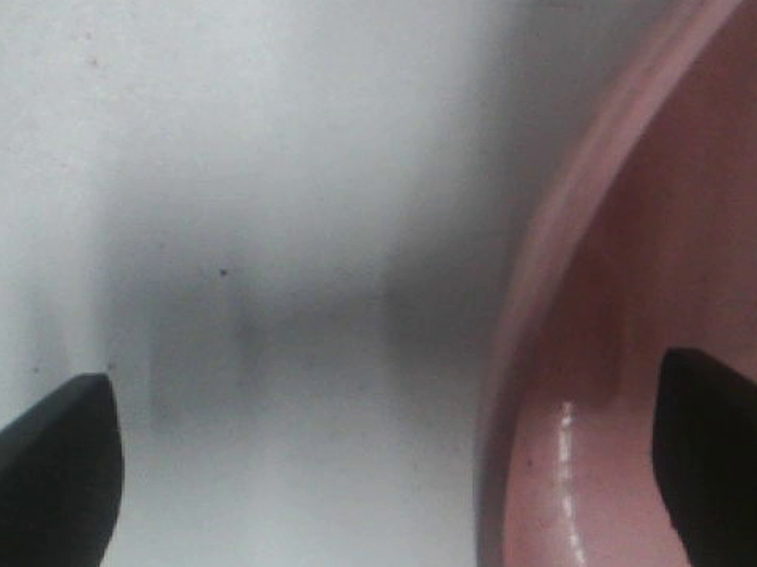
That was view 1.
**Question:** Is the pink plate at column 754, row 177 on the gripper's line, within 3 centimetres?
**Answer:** No.

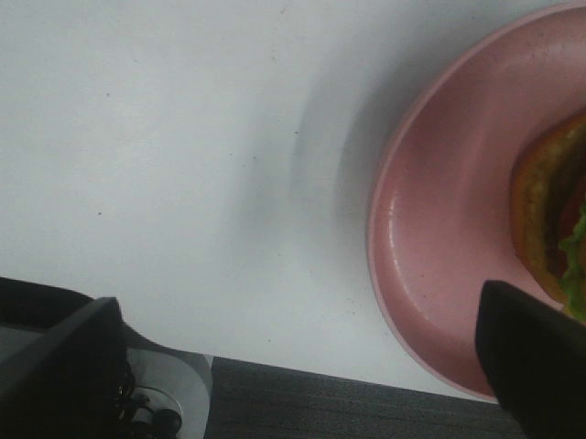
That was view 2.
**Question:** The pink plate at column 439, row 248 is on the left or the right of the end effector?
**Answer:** Right.

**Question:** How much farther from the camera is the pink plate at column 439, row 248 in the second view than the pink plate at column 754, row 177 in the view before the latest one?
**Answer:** 13.0 centimetres.

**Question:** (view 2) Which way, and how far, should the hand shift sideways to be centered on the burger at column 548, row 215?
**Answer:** Right by 13.1 centimetres.

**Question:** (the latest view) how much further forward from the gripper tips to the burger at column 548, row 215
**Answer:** 11.1 centimetres.

